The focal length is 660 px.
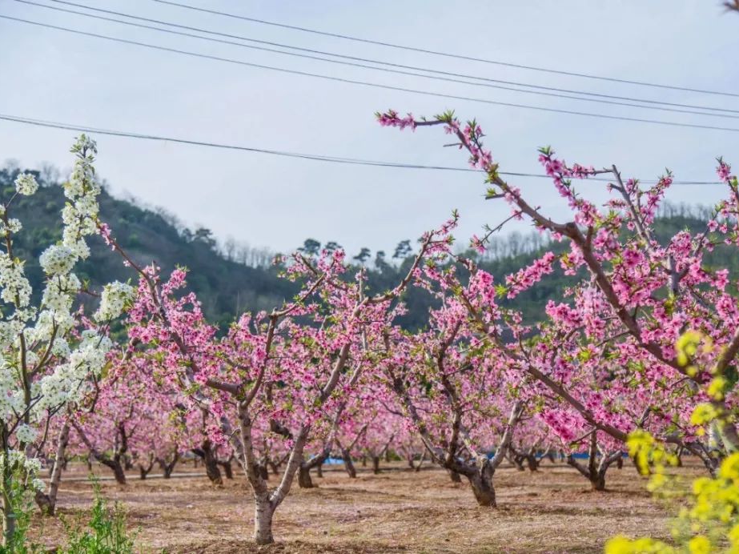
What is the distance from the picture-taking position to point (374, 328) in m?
12.3

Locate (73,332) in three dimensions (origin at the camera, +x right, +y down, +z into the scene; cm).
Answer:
(-462, 87, 1038)

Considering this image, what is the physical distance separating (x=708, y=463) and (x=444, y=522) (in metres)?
5.19

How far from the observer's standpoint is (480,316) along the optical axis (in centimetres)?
706

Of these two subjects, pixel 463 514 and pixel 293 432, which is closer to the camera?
pixel 463 514

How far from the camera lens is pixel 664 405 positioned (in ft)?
31.7

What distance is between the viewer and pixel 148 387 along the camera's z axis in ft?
53.3

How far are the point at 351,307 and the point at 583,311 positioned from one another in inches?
230

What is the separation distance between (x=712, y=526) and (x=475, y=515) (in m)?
9.74

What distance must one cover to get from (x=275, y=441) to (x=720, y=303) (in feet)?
62.7

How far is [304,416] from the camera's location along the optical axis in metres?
10.2

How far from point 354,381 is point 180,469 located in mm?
32688

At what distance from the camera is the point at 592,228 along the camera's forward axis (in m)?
5.87

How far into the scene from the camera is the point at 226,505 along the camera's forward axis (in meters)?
16.9

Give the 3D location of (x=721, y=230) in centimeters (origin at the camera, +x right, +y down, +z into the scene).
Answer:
(519, -68, 972)

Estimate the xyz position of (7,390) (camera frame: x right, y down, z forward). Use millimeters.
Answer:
(-3839, 1202, 7071)

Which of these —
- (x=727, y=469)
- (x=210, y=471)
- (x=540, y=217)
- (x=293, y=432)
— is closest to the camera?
(x=727, y=469)

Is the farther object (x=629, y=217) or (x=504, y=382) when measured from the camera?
(x=504, y=382)

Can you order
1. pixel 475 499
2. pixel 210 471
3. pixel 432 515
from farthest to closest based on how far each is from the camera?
pixel 210 471 > pixel 475 499 > pixel 432 515

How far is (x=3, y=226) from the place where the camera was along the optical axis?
7.79 metres

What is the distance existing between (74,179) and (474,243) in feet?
15.4

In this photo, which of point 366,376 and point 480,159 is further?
point 366,376

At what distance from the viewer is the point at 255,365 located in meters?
10.7
